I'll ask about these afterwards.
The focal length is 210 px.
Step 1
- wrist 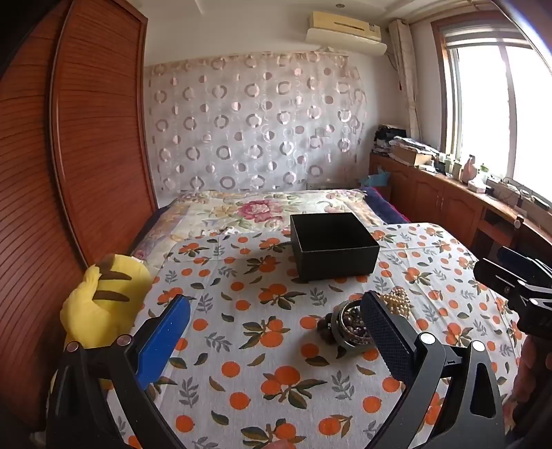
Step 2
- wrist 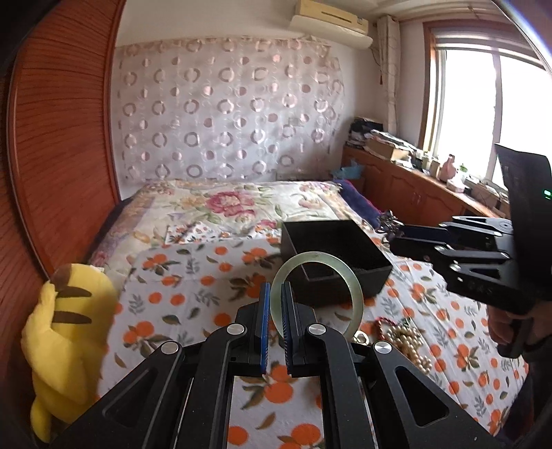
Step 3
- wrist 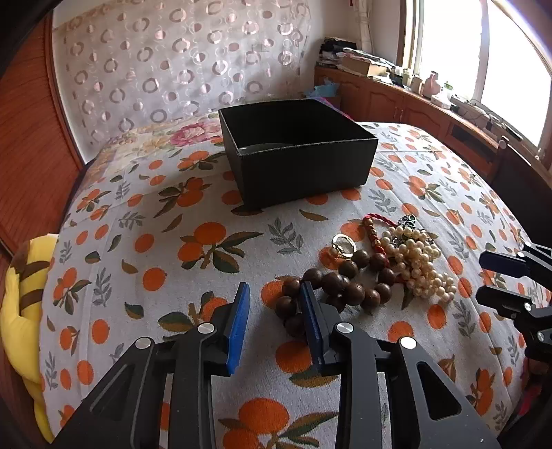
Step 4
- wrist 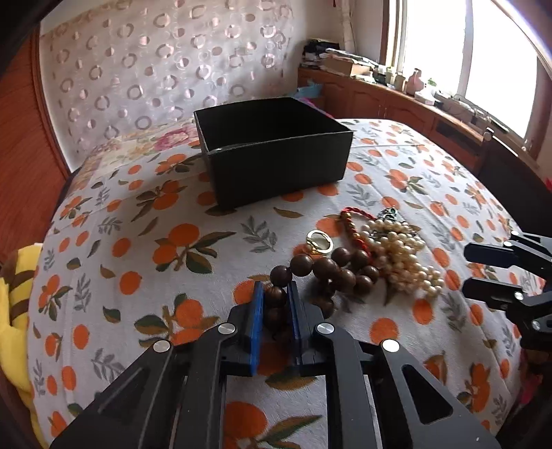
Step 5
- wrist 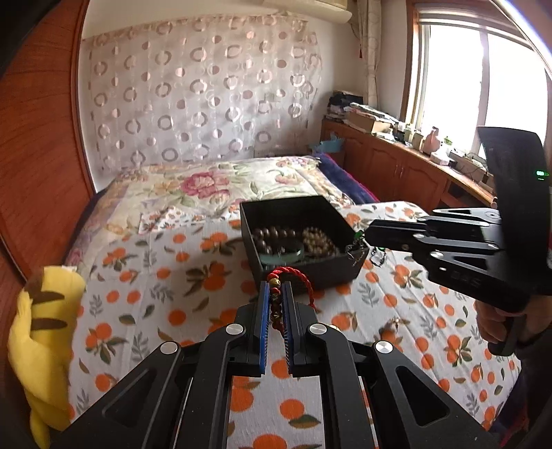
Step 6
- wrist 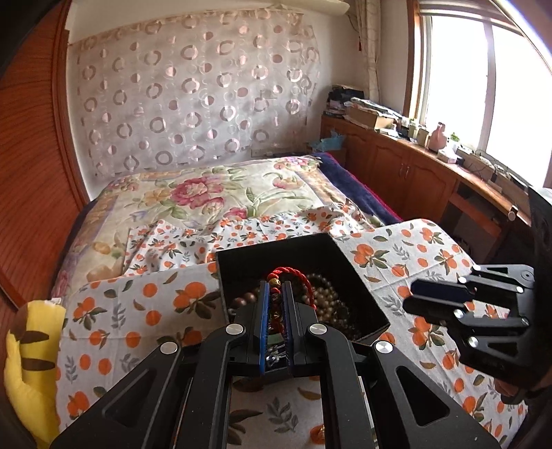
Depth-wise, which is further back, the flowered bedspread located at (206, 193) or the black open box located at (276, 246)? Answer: flowered bedspread
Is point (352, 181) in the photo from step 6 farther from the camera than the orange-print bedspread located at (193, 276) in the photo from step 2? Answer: Yep.
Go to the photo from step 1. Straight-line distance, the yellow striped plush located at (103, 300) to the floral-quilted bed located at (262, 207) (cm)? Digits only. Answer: 104.3
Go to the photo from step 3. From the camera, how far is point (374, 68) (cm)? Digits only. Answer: 115.6
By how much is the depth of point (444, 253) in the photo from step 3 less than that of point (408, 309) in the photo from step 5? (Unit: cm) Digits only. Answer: 7.1
